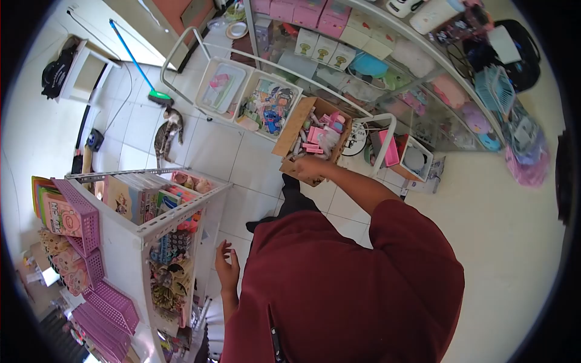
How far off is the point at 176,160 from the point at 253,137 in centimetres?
64.8

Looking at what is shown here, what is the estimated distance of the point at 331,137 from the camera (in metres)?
0.822

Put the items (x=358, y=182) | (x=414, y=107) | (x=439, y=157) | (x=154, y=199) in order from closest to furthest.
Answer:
(x=358, y=182)
(x=154, y=199)
(x=414, y=107)
(x=439, y=157)

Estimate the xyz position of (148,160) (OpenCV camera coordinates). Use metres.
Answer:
(-1.173, -0.147, 1.258)

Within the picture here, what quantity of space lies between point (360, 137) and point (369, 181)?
0.948 meters

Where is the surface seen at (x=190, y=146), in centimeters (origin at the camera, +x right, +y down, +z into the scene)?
(-74.3, -23.7, 129.6)

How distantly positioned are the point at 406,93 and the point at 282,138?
693 mm

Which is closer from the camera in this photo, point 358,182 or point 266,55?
point 358,182

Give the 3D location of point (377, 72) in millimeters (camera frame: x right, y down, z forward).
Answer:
(409, -475, 672)

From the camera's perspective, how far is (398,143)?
1.174m

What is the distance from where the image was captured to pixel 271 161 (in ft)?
4.870

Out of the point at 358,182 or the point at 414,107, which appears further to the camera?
the point at 414,107

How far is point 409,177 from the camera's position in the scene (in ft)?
4.514

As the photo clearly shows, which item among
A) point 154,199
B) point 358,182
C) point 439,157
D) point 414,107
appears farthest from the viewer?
point 439,157

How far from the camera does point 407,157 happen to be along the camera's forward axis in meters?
1.179

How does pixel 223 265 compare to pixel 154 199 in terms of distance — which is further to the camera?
pixel 154 199

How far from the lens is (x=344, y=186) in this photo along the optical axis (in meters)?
0.484

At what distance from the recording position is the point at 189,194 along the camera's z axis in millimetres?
706

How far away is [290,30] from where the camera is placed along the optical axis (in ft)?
1.955

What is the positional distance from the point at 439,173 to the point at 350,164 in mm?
708

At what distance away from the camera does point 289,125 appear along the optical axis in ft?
2.653

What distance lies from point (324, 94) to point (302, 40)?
558 millimetres

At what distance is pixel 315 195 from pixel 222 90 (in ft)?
3.140
